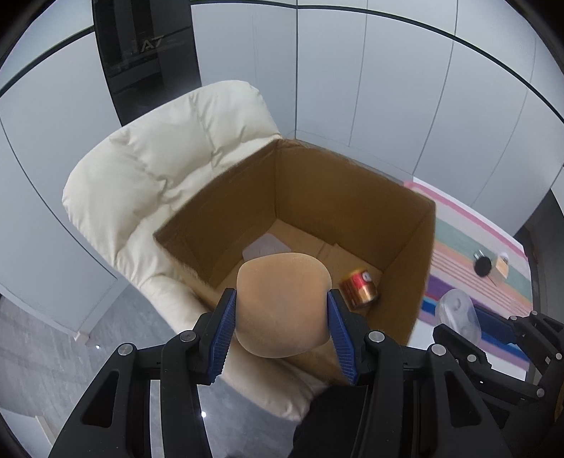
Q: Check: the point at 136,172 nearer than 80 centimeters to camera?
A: Yep.
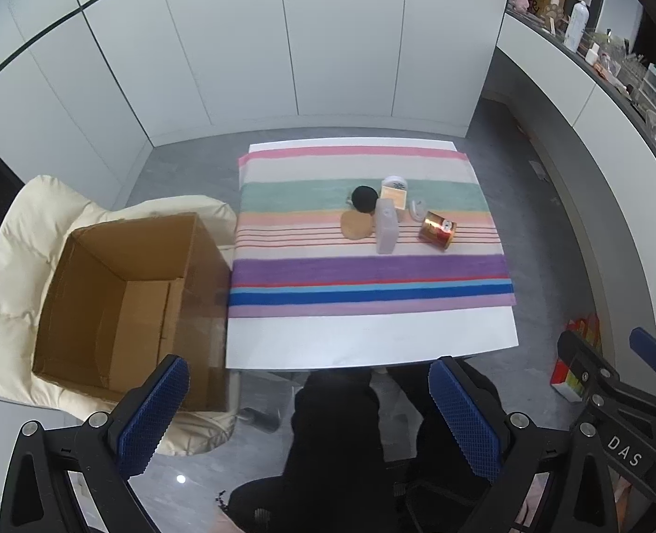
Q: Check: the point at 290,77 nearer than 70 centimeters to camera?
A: Nope.
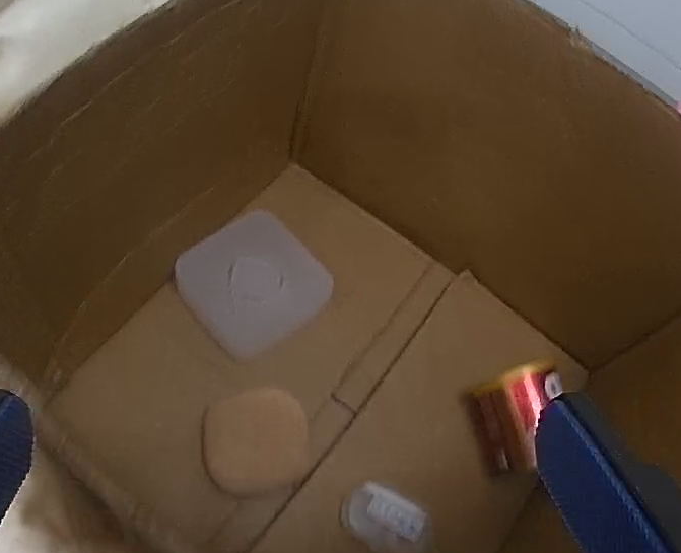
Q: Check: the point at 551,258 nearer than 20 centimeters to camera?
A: Nope.
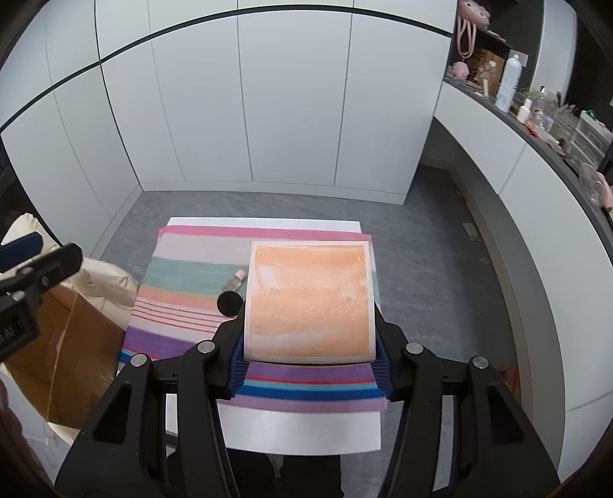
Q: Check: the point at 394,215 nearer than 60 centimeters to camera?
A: Nope.
